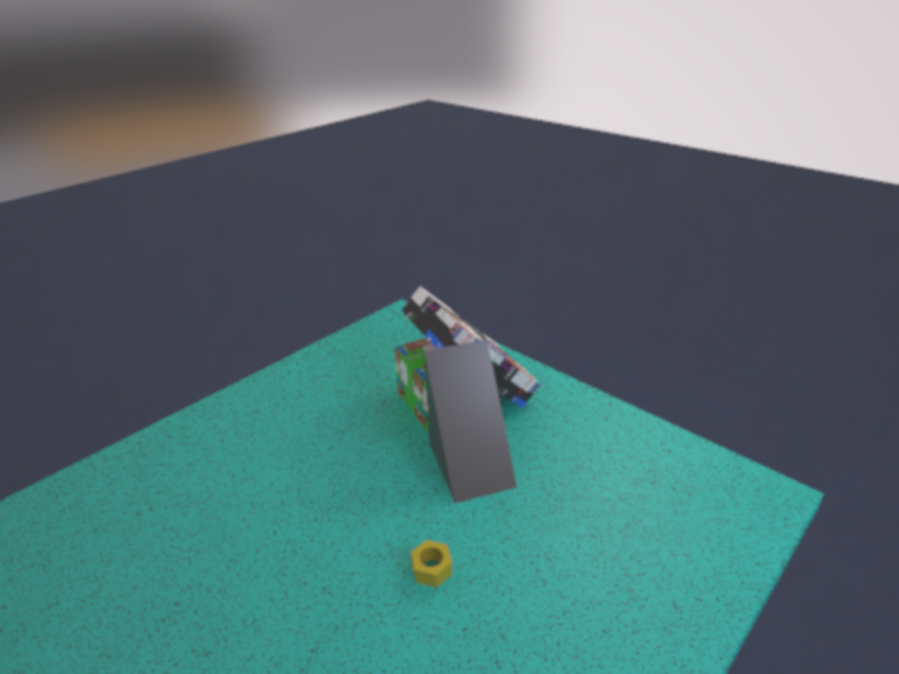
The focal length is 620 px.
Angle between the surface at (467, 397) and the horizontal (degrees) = 53
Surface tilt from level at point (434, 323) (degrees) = 43
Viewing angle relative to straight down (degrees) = 58
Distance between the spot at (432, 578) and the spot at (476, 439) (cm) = 17.2
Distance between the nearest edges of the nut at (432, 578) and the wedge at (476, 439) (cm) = 7.4
